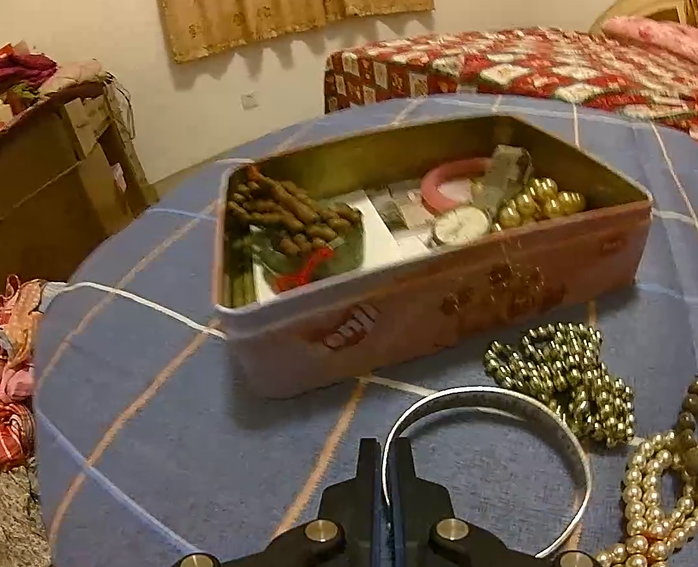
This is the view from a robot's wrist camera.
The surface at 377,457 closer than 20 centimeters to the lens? yes
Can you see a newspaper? no
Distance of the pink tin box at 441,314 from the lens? Roughly 15.0 centimeters.
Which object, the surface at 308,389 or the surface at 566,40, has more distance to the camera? The surface at 566,40 is the more distant one.
